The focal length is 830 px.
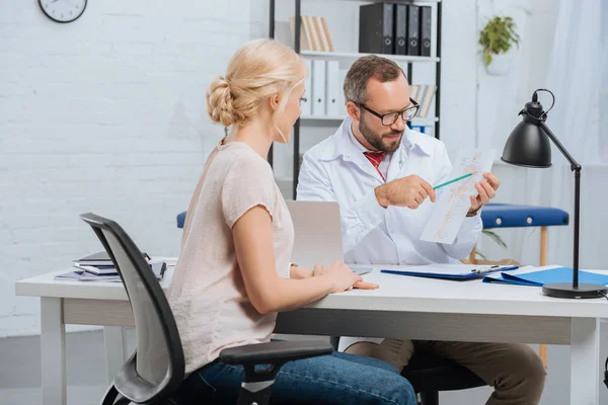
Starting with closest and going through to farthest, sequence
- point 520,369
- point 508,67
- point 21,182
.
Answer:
point 520,369, point 21,182, point 508,67

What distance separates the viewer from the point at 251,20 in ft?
16.2

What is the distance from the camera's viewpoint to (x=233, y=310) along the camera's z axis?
172cm

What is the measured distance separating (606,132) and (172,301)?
13.1 ft

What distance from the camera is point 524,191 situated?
5480mm

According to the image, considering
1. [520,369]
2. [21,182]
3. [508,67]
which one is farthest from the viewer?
[508,67]

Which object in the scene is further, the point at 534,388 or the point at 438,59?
the point at 438,59

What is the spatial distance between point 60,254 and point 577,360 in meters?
3.39

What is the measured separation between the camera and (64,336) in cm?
215

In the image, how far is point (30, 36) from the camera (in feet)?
14.7

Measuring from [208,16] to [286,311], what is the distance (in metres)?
3.23

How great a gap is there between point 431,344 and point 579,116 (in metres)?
3.16

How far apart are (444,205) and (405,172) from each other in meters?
0.41

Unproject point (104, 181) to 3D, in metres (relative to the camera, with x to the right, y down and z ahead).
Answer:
(-1.12, -0.12, 4.70)

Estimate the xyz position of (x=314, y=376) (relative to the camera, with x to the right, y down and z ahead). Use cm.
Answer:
(2, 35, 167)

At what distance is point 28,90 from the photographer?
4516 millimetres

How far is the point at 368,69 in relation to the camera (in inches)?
107

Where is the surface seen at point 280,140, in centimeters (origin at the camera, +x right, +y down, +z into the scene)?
(-6, -15, 196)

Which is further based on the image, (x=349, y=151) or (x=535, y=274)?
(x=349, y=151)

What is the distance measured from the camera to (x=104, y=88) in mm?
4641

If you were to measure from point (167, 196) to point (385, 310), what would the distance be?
3.04 metres

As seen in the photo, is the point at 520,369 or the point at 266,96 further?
the point at 520,369

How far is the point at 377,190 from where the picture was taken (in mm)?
2480
